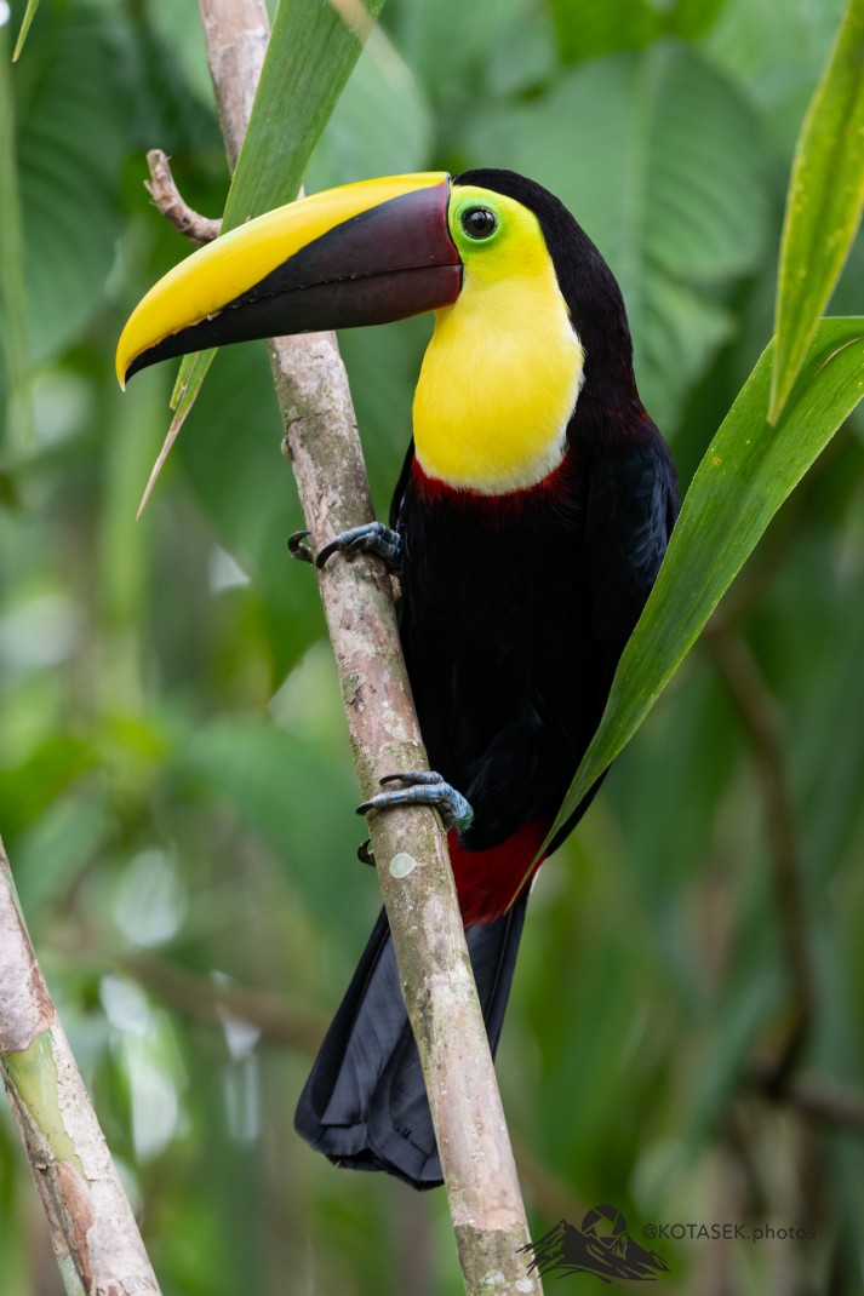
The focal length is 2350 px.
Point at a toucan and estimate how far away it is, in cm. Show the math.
Position in the image: (459, 551)
Endpoints: (436, 1181), (452, 178)
Size in pixels = √((452 - 436)² + (1181 - 178)²) = 1003 px
Actual size ≈ 43.0 cm
Distance = focal length × actual size / size in pixels = 2350 × 43.0 / 1003 = 100.7 cm
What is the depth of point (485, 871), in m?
1.111
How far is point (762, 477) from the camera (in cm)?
79.6
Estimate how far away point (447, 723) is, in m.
1.088
